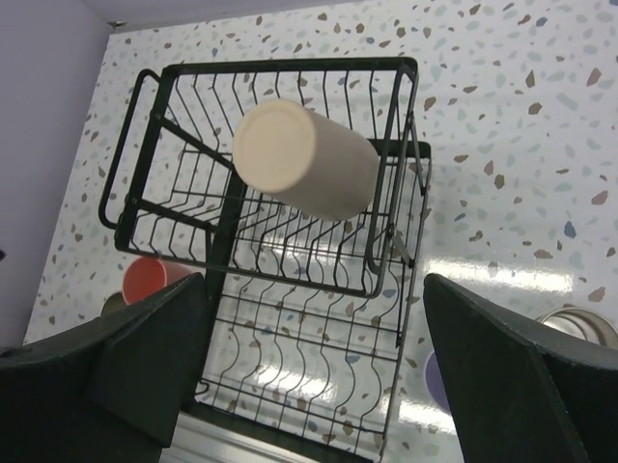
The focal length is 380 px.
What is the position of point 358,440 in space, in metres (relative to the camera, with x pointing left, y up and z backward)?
(-0.055, -0.264, -0.491)

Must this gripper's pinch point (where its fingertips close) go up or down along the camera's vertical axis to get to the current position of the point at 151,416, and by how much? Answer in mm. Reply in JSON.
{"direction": "down", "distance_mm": 30}

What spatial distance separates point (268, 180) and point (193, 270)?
41.2 cm

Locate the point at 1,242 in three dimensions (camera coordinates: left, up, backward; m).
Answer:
(0.592, -0.010, -0.705)

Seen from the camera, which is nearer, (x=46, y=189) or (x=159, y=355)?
(x=159, y=355)

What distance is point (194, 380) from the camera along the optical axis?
0.55 metres

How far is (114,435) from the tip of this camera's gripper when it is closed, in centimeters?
8.3

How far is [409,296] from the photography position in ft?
1.67

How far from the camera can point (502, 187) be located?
50.3 centimetres

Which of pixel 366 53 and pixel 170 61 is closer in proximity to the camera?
pixel 366 53

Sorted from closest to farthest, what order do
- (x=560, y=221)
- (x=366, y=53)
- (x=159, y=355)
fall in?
(x=159, y=355)
(x=560, y=221)
(x=366, y=53)

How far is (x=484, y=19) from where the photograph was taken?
22.10 inches

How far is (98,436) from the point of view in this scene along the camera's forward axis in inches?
3.06

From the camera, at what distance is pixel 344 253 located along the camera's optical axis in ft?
1.82

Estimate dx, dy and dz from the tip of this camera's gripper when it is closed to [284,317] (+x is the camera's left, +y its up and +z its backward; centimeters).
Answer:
(4.6, -10.1, -41.1)

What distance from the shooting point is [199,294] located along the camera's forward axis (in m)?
0.14

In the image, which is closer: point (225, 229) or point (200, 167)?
point (225, 229)

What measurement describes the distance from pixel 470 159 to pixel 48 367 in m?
0.55

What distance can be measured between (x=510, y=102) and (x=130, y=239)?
51.5 centimetres

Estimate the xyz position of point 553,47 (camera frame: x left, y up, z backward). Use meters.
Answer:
(-0.329, 0.263, -0.520)

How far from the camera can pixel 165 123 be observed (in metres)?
0.41

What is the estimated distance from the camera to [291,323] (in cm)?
55.5

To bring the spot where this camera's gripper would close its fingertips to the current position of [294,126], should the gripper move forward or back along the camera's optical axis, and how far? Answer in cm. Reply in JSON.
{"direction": "forward", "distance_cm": 8.2}

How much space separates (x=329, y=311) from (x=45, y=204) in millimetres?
644

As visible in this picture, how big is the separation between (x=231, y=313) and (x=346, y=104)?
375 mm

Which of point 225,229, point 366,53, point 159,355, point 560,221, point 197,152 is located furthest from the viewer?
point 197,152

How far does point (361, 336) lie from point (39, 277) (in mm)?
682
